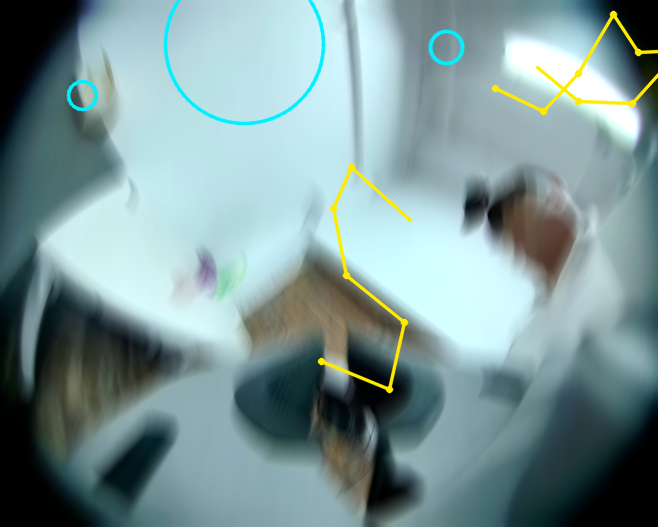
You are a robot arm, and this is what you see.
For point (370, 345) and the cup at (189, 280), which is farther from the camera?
cup at (189, 280)

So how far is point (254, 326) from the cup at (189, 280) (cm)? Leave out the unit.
62.5

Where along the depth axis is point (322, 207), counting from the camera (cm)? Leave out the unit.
102.6

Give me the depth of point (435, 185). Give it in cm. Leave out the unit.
144.3

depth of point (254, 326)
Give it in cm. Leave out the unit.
88.9

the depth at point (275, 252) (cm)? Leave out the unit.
98.9

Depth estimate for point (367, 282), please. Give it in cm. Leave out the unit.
85.4

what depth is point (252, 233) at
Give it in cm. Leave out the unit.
90.8

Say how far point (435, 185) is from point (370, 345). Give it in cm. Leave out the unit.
198.0

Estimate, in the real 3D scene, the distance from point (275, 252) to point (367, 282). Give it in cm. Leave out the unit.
61.5

